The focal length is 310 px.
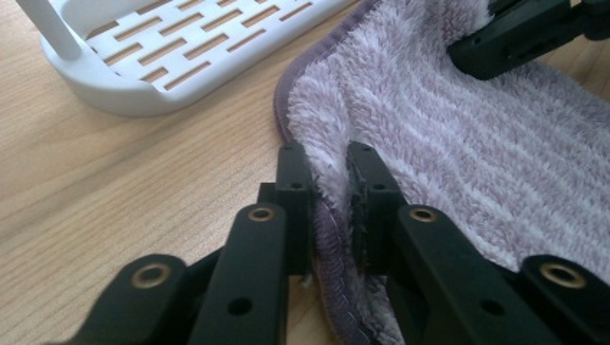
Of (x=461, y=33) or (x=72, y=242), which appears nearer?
(x=72, y=242)

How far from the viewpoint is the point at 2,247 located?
0.313ft

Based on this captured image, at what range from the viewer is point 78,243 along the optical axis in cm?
9.8

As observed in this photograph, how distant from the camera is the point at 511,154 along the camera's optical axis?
104 mm

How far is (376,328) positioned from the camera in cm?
7.8

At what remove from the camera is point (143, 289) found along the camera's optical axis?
0.181 ft

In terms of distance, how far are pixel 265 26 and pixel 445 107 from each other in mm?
89

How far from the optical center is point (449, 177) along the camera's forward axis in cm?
9.7

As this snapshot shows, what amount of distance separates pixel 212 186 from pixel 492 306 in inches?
3.55

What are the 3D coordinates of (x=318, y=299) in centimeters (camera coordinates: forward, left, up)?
(9.3, -0.4, -3.8)

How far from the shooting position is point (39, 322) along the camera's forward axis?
88 millimetres

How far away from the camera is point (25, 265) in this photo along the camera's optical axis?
0.094 m

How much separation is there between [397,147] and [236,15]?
10.4 cm

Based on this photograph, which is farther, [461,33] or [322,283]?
[461,33]

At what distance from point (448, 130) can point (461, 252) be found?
0.195 feet

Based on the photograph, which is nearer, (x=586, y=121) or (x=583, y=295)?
(x=583, y=295)

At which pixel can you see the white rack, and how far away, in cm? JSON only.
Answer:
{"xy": [143, 49], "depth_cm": 13.2}

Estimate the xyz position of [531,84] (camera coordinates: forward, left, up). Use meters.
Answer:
(0.125, -0.092, 0.036)
